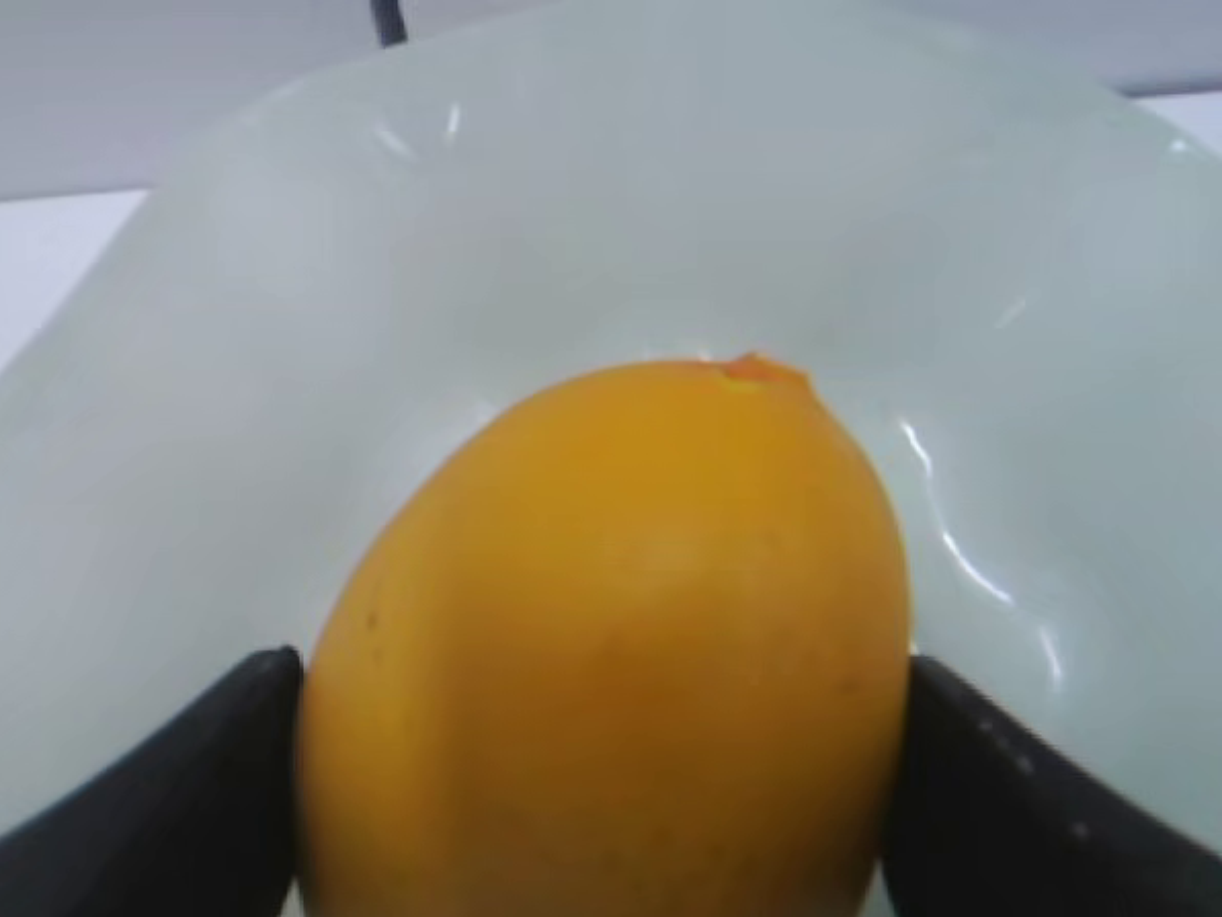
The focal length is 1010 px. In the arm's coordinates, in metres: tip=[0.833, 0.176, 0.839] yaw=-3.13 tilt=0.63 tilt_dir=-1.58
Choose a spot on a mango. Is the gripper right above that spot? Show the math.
Mango: at (605, 675)
Where the gripper would land: (584, 722)
Error right in the picture ≈ 0.000 m
Error up in the picture ≈ 0.004 m
Picture right, in the arm's axes = (cos(yaw), sin(yaw)) = (cos(-3.13), sin(-3.13)) = (-1.000, -0.012)
Picture up, in the arm's axes = (-sin(yaw), cos(yaw)) = (0.012, -1.000)
Move = error right × picture right + error up × picture up = 0.000 × (-1.000, -0.012) + 0.004 × (0.012, -1.000) = (0.000, -0.004) m
Target = tip + move = (0.833, 0.176) + (0.000, -0.004) = (0.833, 0.172) m
Distance to move = √(0.000² + (-0.004)²) = 0.004 m
Lined up (within 0.02 m)? 0.004 < 0.02, so yes
